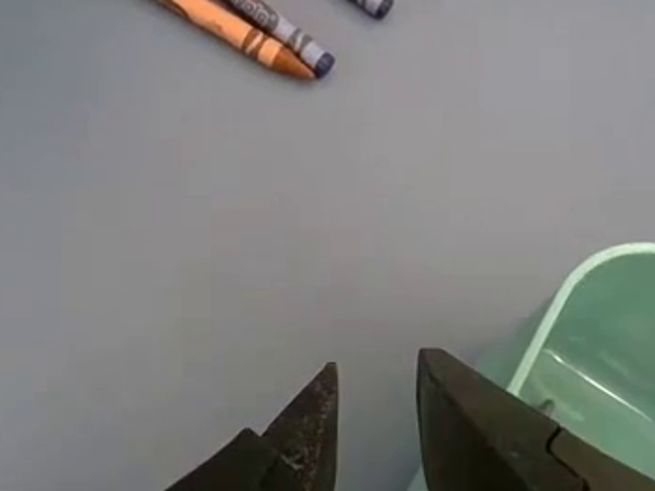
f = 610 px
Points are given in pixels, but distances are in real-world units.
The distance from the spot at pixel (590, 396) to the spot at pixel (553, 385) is 1.3 cm.
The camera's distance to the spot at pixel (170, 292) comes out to 17.2 cm.
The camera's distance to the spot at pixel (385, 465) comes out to 16.9 cm.
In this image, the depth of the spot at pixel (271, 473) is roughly 6.1 cm.
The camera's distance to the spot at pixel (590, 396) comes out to 18.5 cm.
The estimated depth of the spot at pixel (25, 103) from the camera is 18.1 cm.
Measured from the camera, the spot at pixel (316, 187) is 19.4 cm away.
